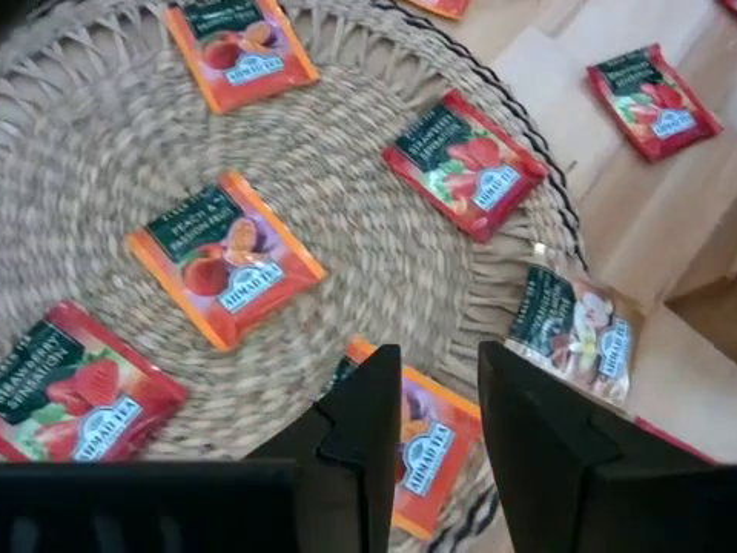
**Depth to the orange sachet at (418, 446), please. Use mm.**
Close to 225 millimetres.

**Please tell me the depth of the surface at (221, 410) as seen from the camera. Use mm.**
Approximately 230 millimetres.

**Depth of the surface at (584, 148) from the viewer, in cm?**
29.8 centimetres.

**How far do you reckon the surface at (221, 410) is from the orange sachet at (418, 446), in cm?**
Best guess: 9.1 centimetres.

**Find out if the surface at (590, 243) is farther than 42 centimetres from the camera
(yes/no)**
No.

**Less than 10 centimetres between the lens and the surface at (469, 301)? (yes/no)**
No.

